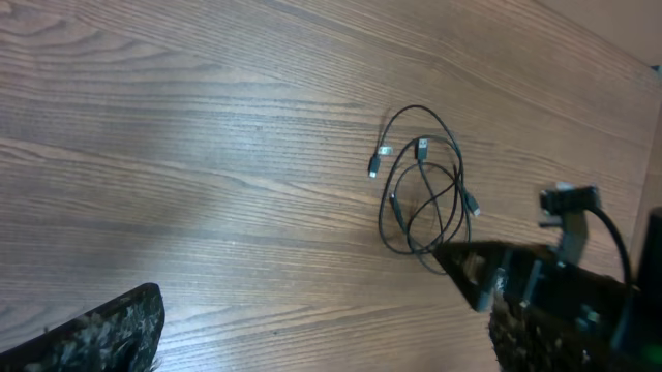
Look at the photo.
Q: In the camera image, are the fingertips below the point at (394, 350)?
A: no
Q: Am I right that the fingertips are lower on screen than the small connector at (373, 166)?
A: yes
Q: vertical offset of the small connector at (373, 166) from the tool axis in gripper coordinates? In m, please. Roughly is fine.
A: down by 0.11
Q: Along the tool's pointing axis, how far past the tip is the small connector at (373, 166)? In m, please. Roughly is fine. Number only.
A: 0.37
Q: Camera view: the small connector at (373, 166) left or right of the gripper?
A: right
